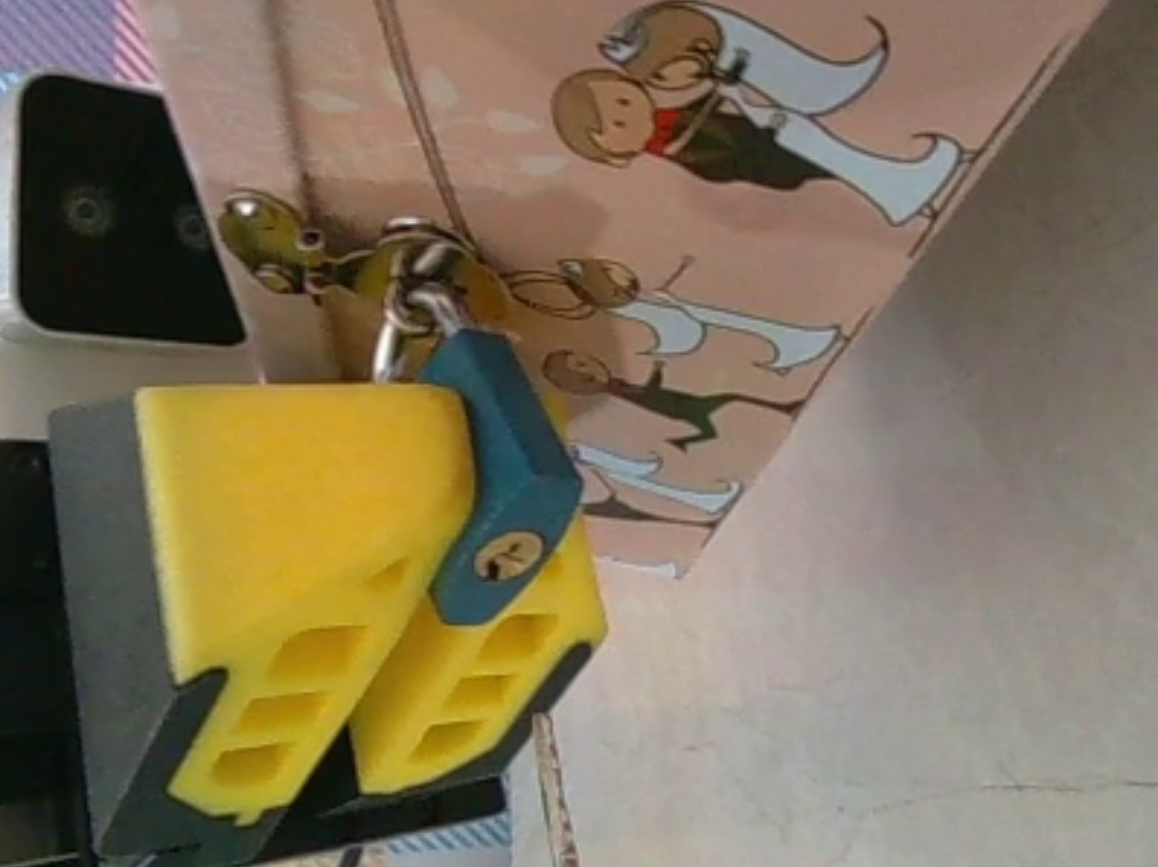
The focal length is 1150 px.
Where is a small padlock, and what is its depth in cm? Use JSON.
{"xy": [525, 498], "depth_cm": 12.0}
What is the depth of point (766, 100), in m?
0.107
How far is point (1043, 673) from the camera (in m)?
0.211
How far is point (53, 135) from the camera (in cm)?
17.6
